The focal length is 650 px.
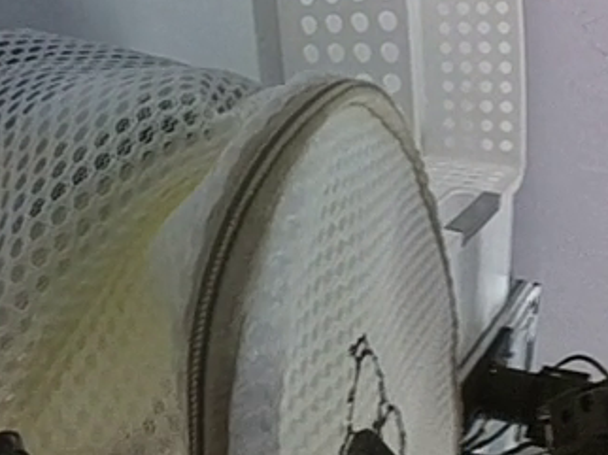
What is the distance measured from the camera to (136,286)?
4.43 inches

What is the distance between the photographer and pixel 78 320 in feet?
0.364

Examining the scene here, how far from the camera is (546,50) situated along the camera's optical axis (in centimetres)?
72.8

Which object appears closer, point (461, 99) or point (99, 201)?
point (99, 201)

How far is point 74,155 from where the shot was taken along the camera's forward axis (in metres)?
0.118

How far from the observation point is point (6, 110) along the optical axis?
131mm

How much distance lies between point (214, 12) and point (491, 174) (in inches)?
10.40

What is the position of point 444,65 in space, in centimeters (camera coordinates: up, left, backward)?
(12.2, -11.1, -48.2)

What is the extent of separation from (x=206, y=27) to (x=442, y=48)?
9.79 inches

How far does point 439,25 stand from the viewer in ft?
1.554

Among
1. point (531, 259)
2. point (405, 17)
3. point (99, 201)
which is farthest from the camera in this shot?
point (531, 259)

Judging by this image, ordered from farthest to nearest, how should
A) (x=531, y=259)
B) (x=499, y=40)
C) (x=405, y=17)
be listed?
(x=531, y=259)
(x=499, y=40)
(x=405, y=17)

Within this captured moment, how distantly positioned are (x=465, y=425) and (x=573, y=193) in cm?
31.0

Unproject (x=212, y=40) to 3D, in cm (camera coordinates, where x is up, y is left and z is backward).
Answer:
(8.8, 4.2, -29.3)

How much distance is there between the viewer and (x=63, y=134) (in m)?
0.121

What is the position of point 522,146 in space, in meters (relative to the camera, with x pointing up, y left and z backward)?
(0.057, -0.167, -0.473)

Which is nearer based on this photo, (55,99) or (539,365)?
(55,99)

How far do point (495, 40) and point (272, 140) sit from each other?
0.398 m

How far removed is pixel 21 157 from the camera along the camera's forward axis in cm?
12.1

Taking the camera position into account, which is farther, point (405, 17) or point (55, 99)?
point (405, 17)

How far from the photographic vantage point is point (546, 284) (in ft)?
2.708

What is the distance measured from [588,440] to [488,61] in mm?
310

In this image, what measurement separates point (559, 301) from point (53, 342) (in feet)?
2.673
